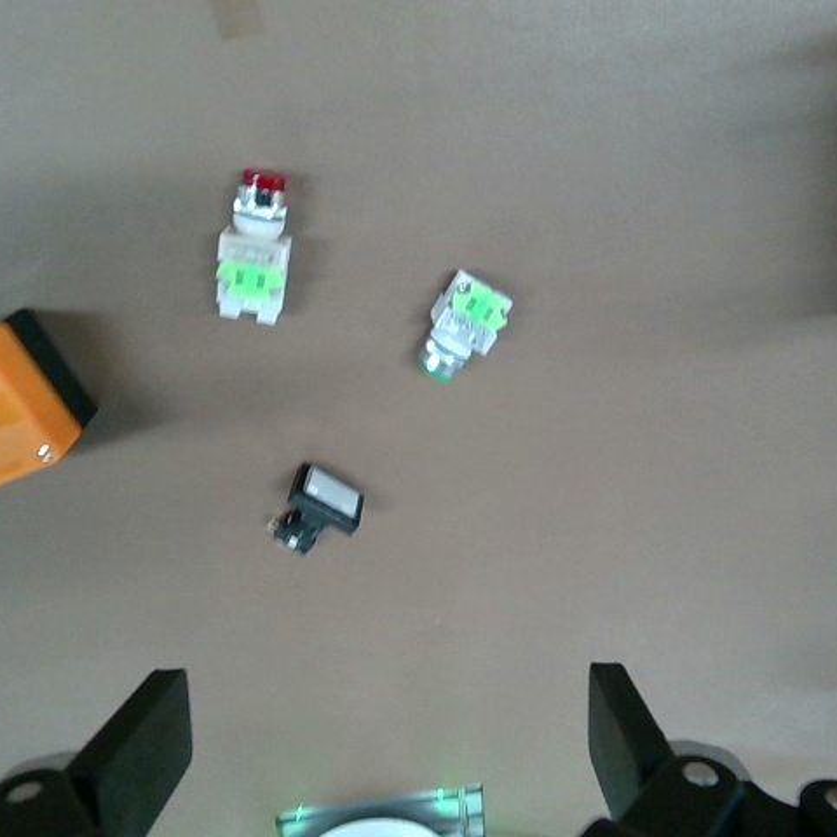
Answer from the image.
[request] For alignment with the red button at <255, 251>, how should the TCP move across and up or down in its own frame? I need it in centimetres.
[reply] Left by 9.0 cm, up by 13.9 cm.
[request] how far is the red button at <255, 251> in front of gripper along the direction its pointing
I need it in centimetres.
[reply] 22.1 cm.
